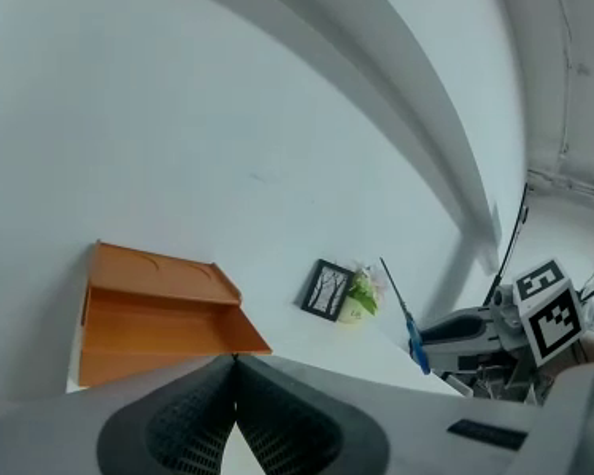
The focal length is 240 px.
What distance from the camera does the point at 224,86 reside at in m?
0.43

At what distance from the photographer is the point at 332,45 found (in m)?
0.56

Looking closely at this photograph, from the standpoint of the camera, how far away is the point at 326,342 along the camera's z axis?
1.941 ft

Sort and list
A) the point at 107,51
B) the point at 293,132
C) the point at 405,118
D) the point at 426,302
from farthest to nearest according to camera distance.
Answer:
the point at 426,302
the point at 405,118
the point at 293,132
the point at 107,51

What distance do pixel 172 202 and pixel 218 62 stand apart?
0.30 m

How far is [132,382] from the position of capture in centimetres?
6.6

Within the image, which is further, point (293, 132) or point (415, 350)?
point (293, 132)

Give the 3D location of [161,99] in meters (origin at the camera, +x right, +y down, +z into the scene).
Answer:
(-0.237, -0.261, 0.358)

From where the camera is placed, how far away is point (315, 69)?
0.55 meters

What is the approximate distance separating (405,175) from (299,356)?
0.80 m

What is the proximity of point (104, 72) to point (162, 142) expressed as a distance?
16.9cm

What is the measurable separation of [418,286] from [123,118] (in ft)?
5.19

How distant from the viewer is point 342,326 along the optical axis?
2.433 feet

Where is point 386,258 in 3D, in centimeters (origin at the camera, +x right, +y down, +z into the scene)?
(38.2, 8.6, 102.9)

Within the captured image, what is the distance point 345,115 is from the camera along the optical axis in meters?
0.66

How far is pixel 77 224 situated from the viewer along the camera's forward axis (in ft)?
1.05

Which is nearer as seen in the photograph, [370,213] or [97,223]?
[97,223]

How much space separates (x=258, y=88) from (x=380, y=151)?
1.604ft

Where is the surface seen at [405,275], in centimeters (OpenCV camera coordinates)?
(56.2, 19.1, 123.0)

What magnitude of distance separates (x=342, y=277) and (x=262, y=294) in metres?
0.26

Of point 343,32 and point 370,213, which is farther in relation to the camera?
point 370,213

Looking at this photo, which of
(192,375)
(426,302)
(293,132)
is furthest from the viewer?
(426,302)

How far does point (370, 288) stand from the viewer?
0.71 m
